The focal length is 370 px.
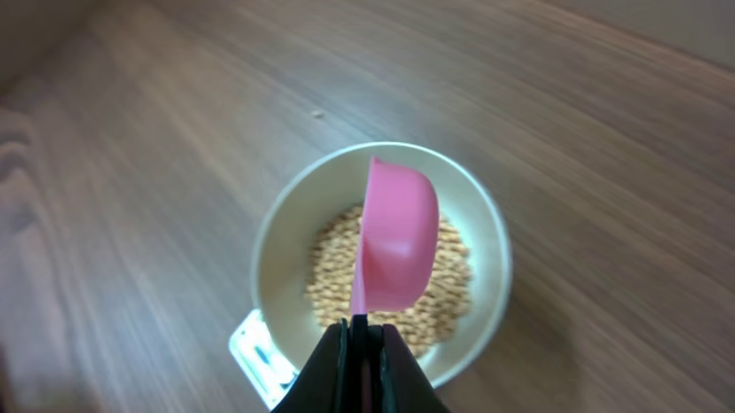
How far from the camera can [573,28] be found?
37.1 cm

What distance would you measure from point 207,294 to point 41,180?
1.215ft

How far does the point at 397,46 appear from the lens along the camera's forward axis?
16.97 inches

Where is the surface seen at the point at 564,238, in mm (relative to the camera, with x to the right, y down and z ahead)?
(165, 27, 304)

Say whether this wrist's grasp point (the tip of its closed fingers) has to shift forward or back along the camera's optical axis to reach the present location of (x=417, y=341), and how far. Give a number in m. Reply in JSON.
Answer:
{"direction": "forward", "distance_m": 0.168}

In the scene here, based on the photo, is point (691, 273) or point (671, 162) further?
point (671, 162)

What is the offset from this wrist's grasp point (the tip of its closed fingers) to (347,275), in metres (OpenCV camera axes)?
(-0.012, 0.019, 0.191)

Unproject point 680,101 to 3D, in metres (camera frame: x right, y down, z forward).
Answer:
(0.271, -0.089, 0.316)

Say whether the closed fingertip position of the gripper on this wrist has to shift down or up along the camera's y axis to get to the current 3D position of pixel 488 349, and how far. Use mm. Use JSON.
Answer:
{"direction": "down", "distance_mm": 78}

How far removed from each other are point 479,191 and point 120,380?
0.404 meters

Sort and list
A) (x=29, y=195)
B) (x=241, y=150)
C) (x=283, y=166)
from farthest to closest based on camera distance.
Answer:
1. (x=29, y=195)
2. (x=241, y=150)
3. (x=283, y=166)

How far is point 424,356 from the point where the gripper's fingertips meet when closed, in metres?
0.184

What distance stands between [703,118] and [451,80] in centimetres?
21.6

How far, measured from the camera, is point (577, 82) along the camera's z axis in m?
0.350

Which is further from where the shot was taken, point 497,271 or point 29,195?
point 29,195

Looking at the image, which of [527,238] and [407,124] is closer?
[527,238]

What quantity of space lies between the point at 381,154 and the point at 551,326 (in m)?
0.185

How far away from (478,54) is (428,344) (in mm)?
300

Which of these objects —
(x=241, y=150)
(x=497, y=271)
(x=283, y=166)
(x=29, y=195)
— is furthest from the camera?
(x=29, y=195)

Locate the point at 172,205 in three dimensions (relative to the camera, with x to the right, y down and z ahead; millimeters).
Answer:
(-229, 0, 444)

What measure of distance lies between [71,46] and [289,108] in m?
0.505

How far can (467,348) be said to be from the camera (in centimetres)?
21.5

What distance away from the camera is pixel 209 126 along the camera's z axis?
475 mm

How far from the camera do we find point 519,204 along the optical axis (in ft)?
1.064

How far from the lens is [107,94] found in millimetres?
569

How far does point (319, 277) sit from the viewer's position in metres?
0.294

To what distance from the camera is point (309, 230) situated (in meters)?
0.302
